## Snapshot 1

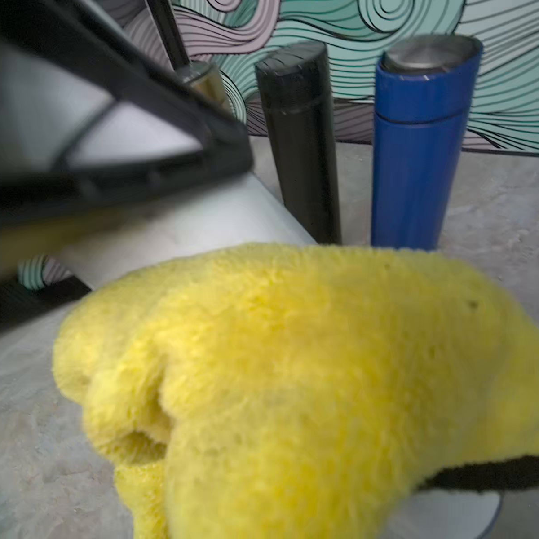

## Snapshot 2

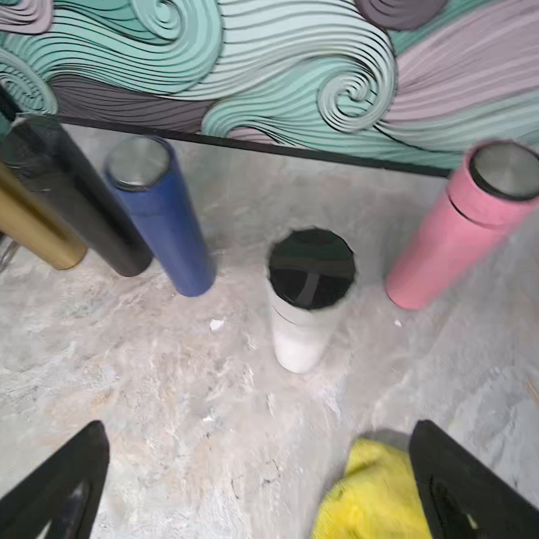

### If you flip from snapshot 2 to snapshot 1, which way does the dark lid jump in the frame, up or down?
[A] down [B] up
B

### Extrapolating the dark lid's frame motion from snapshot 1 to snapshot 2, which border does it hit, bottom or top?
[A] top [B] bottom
B

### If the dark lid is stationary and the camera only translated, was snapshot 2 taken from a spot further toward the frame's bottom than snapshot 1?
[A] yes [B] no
B

